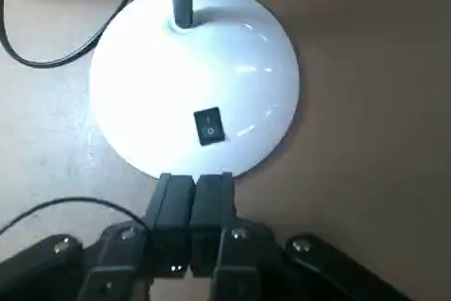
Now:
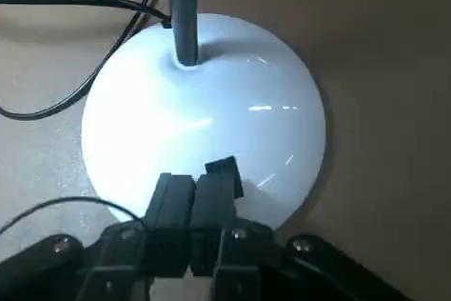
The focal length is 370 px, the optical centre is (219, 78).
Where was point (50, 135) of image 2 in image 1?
[62, 83]
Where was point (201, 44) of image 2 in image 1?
[196, 10]
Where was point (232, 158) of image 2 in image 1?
[216, 108]
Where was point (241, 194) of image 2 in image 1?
[222, 139]
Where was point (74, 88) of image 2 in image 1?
[84, 41]
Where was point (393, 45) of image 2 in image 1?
[367, 20]
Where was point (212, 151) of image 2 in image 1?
[200, 104]
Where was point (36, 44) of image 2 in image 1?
[49, 1]
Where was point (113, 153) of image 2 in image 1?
[117, 100]
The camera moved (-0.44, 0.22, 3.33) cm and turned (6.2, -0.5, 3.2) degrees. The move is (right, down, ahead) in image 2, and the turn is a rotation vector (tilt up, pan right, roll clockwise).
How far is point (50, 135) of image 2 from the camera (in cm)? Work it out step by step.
Same point in image 1: (62, 83)
Lens distortion: small
Corrected for the turn = (62, 83) rotated by (-6.2, 0.5, -3.2) degrees = (66, 132)
Disparity in x = 66 - 50 = 16 px
Pixels from centre = 66 - 219 = -153 px
Depth = (focal length * move right - pixels from centre * move ahead) / disparity = (370 * (-0.44) - (-153) * 3.33) / 16 = (-162.8 - (-509.49)) / 16 = 346.69 / 16 = 21.7 cm
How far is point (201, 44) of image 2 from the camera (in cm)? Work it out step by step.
Same point in image 1: (196, 10)
Lens distortion: small
Corrected for the turn = (196, 10) rotated by (-6.2, 0.5, -3.2) degrees = (197, 52)
Disparity in y = 52 - 44 = 8 px, too small to triangulate
Depth ~ 21.7 cm
